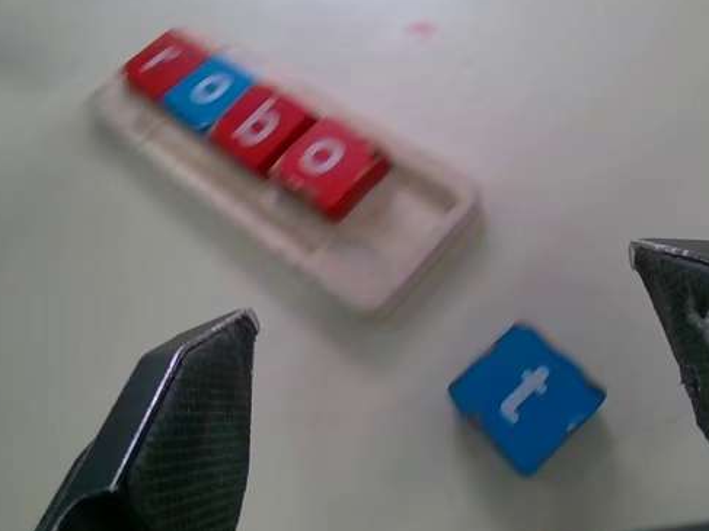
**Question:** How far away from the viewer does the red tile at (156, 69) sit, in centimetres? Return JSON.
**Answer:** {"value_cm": 23.8}

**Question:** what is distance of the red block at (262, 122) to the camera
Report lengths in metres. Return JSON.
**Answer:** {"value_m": 0.213}

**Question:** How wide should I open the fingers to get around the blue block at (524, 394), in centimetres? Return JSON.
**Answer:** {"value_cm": 2.9}

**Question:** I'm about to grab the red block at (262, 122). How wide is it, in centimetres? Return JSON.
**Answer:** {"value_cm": 3.1}

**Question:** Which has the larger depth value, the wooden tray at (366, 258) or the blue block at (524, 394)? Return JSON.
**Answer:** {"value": "wooden tray"}

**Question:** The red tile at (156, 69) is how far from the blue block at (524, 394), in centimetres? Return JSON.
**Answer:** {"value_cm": 19.8}

